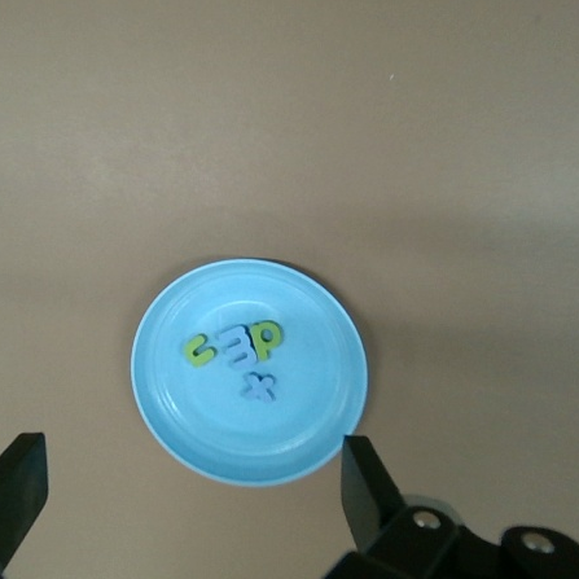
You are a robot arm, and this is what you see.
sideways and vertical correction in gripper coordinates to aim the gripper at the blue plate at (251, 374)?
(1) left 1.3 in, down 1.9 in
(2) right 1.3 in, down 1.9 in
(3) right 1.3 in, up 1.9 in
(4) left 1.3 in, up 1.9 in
(2) right 1.3 in, down 1.9 in
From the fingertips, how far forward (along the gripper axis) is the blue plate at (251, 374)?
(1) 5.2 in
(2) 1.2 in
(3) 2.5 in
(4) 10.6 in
(4) 10.6 in
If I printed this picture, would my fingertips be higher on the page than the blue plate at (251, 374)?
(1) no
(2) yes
(1) no
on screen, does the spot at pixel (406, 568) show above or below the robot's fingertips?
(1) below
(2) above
(1) below
